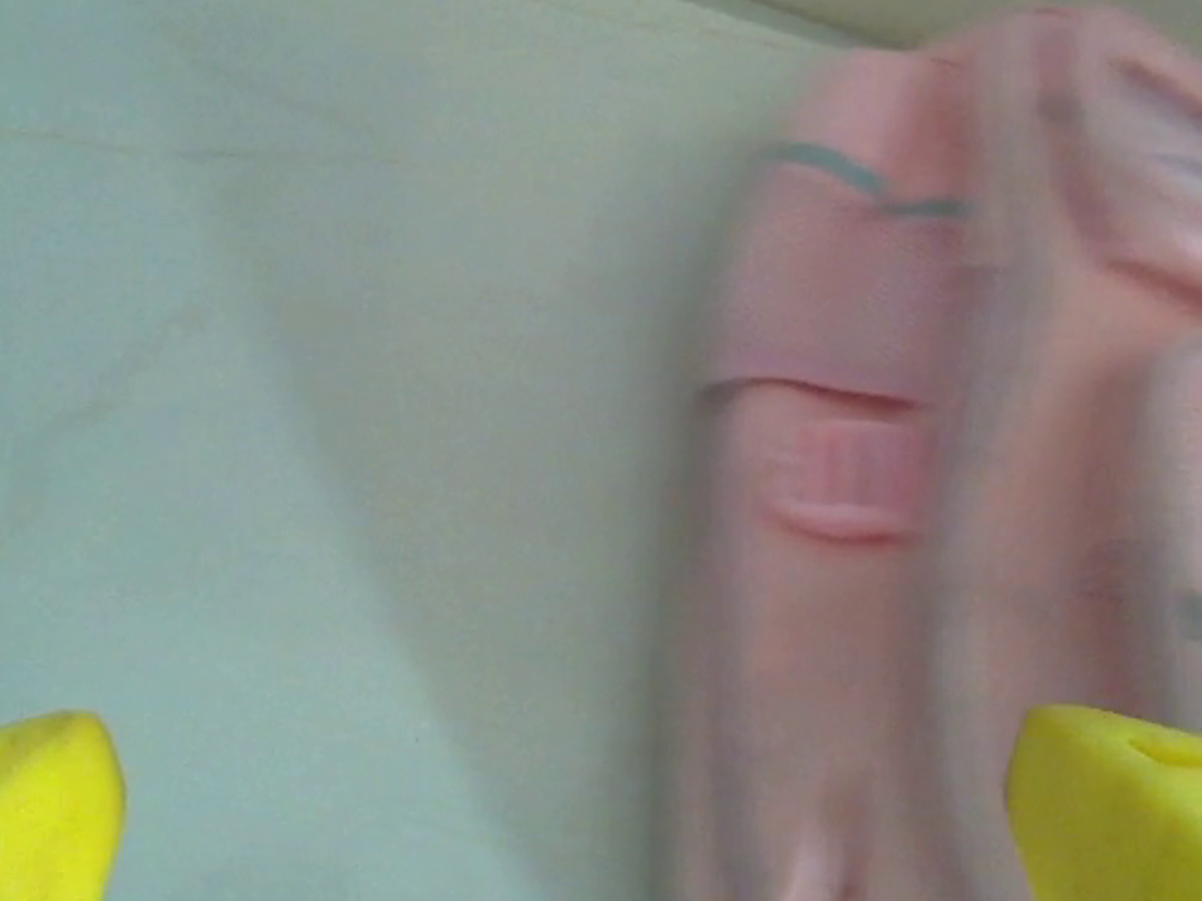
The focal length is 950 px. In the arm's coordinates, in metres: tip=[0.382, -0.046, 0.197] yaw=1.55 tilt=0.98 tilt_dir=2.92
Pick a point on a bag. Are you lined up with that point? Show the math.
Bag: at (979, 436)
Going straight down, the gripper lands at: (372, 862)
Gap right in the image ≈ 0.120 m
Gap up in the image ≈ 0.086 m
Image right, in the arm's axes = (cos(yaw), sin(yaw)) = (cos(1.55), sin(1.55)) = (0.021, 1.000)
Image up, in the arm's axes = (-sin(yaw), cos(yaw)) = (-1.000, 0.021)
Move = gap right × image right + gap up × image up = 0.120 × (0.021, 1.000) + 0.086 × (-1.000, 0.021) = (-0.083, 0.122) m
New position = tip + move = (0.382, -0.046) + (-0.083, 0.122) = (0.299, 0.076) m
Length of the move = √((-0.083)² + 0.122²) = 0.148 m
Lined up (within 0.02 m)? 0.148 ≥ 0.02, so no
